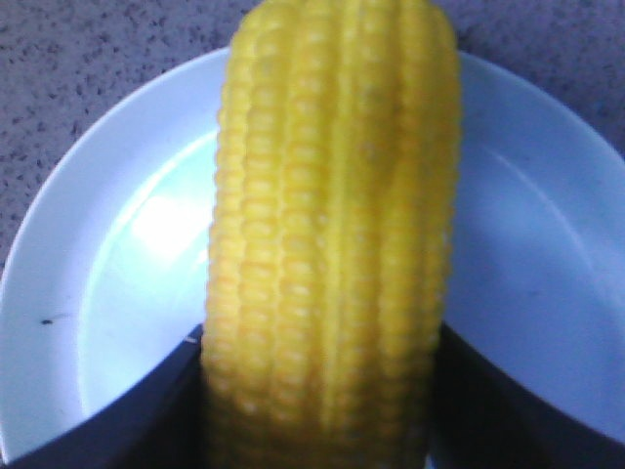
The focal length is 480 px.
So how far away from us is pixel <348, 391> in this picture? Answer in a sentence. In this image, the depth of pixel <348, 391> is roughly 9 cm.
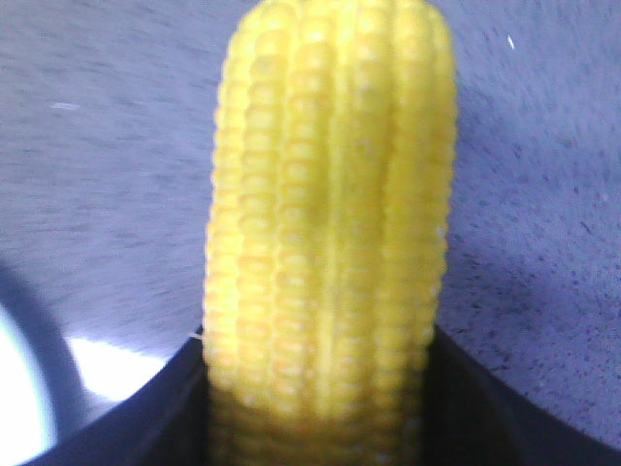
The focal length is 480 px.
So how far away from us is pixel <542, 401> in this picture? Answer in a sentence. In this image, the depth of pixel <542, 401> is roughly 21 cm.
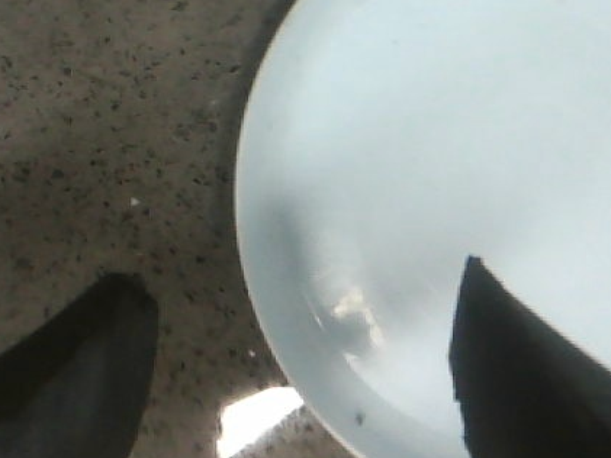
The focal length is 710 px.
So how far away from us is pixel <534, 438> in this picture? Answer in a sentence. In this image, the depth of pixel <534, 438> is roughly 9 cm.
